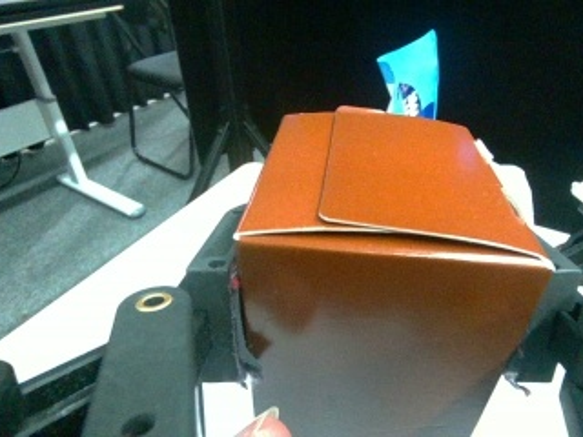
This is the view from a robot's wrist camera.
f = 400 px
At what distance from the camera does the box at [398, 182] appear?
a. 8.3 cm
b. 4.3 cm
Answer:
a.
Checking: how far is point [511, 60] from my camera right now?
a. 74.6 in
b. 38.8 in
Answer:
b.
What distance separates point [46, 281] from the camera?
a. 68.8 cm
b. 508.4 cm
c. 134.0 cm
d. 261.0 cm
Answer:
c.
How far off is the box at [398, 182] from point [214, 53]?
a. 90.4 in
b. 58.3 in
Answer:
b.
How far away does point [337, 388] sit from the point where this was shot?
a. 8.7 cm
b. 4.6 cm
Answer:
a.
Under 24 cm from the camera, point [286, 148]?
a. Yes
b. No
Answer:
a.
